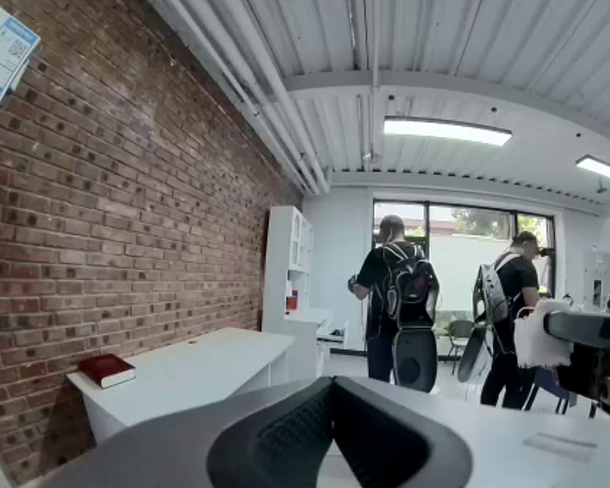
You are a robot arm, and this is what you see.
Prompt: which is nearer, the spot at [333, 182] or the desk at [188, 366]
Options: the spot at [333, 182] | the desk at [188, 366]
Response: the desk at [188, 366]

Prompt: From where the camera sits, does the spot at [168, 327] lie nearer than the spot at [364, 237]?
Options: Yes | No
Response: Yes

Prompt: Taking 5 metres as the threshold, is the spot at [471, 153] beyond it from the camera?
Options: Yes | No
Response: No

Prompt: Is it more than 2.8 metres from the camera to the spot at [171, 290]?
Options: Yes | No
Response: No

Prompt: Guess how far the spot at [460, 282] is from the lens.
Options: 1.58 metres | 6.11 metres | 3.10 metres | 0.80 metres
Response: 3.10 metres

